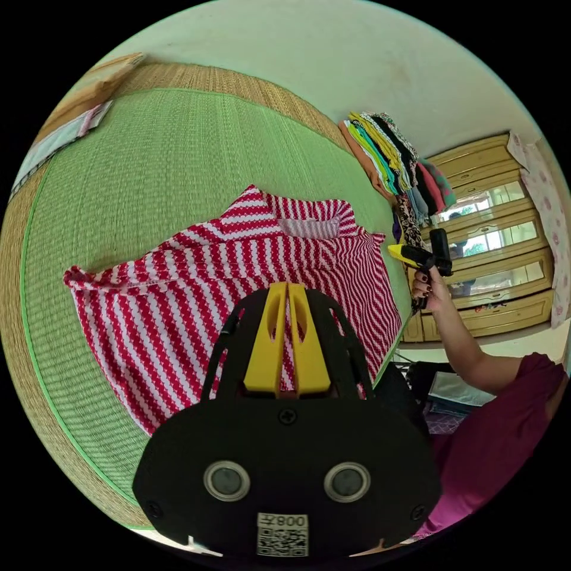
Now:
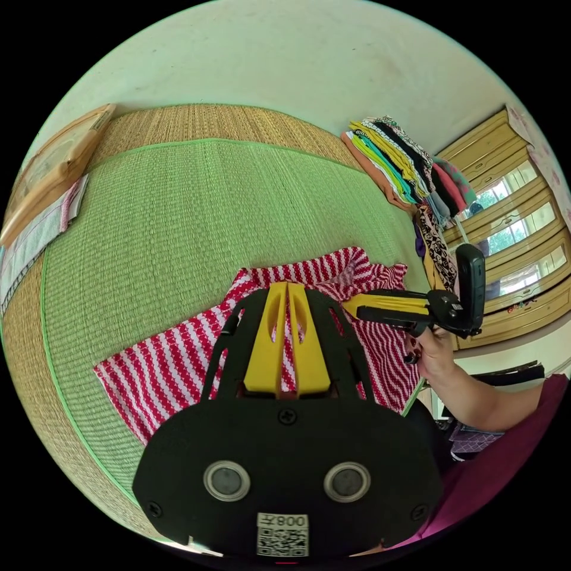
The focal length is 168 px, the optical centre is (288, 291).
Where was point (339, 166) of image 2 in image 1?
[333, 145]
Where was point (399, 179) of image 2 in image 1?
[385, 167]
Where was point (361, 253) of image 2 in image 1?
[348, 207]
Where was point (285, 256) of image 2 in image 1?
[284, 193]
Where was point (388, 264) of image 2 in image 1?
[368, 231]
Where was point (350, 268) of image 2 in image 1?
[336, 220]
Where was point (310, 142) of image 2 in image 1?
[311, 120]
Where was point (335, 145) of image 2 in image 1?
[332, 129]
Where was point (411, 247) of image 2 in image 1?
[388, 228]
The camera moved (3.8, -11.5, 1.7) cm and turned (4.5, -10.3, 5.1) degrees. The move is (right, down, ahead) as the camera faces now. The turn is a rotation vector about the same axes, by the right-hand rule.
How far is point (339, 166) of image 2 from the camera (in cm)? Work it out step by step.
Same point in image 1: (333, 145)
Lens distortion: too large to triangulate
Depth ≈ 54.8 cm
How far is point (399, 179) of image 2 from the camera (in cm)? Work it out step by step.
Same point in image 1: (385, 167)
Lens distortion: too large to triangulate
Depth ≈ 57.0 cm
